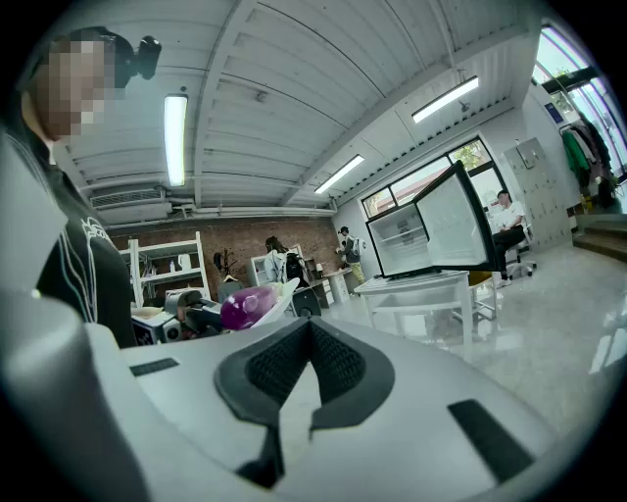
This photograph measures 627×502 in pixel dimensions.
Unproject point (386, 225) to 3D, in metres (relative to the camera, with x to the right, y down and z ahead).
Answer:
(0.625, -0.182, 1.179)

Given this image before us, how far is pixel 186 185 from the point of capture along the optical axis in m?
2.009

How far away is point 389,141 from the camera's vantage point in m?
2.426

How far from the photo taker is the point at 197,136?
3.852ft

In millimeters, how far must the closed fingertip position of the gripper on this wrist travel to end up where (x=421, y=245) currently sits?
1234

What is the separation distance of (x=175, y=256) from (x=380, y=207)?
494.6cm

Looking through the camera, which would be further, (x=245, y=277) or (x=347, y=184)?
(x=347, y=184)

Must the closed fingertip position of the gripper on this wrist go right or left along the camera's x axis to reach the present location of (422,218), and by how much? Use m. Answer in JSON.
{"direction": "right", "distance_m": 0.667}

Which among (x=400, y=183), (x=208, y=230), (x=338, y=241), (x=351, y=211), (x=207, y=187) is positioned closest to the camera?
(x=207, y=187)

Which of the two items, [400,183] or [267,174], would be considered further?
[400,183]

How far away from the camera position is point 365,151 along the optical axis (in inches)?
104.13

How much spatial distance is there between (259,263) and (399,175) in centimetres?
390.2

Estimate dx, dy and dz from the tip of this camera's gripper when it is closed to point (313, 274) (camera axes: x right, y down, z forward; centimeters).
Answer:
(1.1, 64.9, 375.0)

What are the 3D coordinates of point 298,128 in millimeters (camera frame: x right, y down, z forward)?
(-209, -1702, 1797)

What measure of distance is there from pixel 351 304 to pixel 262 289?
11.048 feet

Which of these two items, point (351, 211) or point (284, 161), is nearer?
point (284, 161)

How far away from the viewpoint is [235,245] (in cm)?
291.2

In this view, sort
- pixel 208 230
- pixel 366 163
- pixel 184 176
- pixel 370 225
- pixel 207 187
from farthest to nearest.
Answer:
pixel 366 163 > pixel 208 230 > pixel 207 187 > pixel 184 176 > pixel 370 225

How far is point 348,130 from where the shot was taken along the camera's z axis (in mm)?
1965

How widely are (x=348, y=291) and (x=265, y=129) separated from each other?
387.8cm

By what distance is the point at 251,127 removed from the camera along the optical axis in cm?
155.1

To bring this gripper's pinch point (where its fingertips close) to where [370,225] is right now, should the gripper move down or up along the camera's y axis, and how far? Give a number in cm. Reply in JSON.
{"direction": "up", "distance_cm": 22.8}

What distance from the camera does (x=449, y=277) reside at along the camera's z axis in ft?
2.093

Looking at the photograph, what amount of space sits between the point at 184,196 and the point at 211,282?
171.8 centimetres

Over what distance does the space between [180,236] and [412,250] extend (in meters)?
3.531

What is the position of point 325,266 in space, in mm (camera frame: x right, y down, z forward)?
(372, 544, 4243)

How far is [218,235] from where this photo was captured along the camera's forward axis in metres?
2.748
